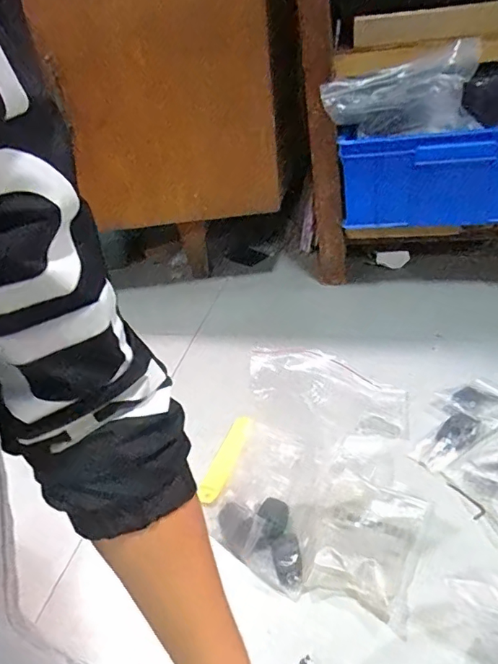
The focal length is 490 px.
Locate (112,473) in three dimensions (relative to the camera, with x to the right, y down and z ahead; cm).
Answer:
(-6.9, 7.1, 24.8)

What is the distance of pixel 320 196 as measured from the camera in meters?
0.88

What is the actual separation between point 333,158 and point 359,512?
21.89 inches

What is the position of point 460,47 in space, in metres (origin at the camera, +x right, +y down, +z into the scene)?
(0.320, -0.430, 0.743)

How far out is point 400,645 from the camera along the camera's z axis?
0.41 meters

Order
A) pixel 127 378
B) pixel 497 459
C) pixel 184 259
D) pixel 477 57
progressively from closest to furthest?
pixel 127 378 → pixel 497 459 → pixel 477 57 → pixel 184 259

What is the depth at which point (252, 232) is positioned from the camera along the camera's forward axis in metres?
1.05

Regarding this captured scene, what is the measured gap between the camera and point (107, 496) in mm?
252

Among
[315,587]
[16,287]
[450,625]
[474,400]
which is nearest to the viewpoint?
[16,287]

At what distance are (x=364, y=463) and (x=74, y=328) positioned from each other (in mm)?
422

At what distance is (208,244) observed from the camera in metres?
1.03

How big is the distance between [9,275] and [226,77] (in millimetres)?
682

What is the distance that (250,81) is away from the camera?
746 millimetres

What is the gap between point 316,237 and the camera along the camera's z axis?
95.5 centimetres

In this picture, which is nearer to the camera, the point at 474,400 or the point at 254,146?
the point at 474,400

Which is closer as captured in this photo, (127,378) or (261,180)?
(127,378)

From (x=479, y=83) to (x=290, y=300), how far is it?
1.453 feet

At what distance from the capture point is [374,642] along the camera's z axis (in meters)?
0.42

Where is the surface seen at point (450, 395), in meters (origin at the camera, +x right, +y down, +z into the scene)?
(0.255, 0.081, 0.623)

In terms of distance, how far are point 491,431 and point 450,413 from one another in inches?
2.04

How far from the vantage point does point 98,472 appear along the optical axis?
24.9 cm

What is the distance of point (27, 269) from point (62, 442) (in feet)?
0.33

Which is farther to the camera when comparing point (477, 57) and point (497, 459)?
point (477, 57)
